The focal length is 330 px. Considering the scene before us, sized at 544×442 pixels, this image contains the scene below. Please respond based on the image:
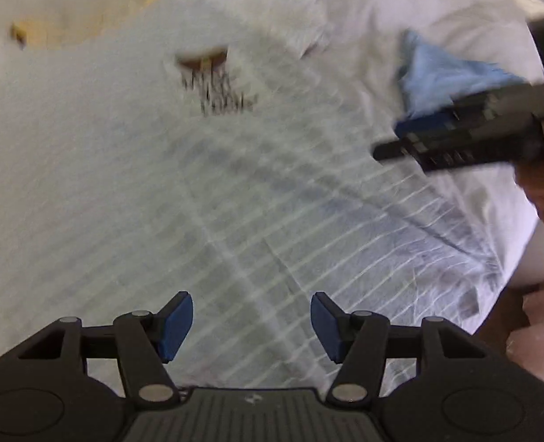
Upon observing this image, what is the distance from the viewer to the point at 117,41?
13.69 inches

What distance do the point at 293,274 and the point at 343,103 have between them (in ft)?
0.73

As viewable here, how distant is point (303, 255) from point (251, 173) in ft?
0.29

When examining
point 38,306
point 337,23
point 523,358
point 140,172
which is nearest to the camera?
point 38,306

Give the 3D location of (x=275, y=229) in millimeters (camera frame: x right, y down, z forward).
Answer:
(3, 7, 287)

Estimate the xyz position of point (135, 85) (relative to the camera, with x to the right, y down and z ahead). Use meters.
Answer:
(-0.151, -0.153, 0.327)

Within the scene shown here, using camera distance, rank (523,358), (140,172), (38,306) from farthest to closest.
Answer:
(523,358)
(140,172)
(38,306)

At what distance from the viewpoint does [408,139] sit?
0.798ft

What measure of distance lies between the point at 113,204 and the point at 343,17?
439mm

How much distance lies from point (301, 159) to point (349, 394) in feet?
0.92

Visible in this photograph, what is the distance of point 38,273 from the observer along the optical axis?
8.77 inches

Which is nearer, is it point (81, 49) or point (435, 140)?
point (435, 140)

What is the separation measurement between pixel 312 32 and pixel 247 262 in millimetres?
356

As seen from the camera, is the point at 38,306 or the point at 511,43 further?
the point at 511,43

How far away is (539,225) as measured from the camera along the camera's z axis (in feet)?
2.49

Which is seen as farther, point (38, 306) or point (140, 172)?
point (140, 172)

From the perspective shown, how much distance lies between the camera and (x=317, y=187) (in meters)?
0.31

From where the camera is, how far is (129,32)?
0.36m

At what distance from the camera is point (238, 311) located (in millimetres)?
254

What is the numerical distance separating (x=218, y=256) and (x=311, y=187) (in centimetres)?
11.0

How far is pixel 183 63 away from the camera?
1.159 feet

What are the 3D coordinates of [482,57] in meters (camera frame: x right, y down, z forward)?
(0.429, -0.331, 0.509)

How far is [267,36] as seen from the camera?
1.312ft
